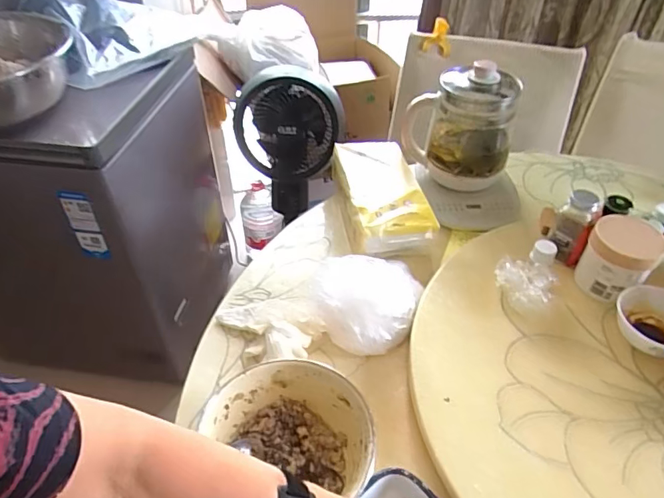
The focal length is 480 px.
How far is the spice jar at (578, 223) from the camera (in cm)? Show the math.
Edges: (590, 190), (557, 259)
Physical size ~ 12.4 cm
Apparent size = sqrt((590 - 557)**2 + (259 - 190)**2) = 76 px
Distance from the camera = focal length * physical size / apparent size = 480 * 12.4 / 76 = 78.3 cm
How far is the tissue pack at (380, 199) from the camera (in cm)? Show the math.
Edges: (385, 141), (385, 255)
Physical size ~ 22.0 cm
Apparent size = 255 - 141 = 114 px
Distance from the camera = focal length * physical size / apparent size = 480 * 22.0 / 114 = 92.6 cm
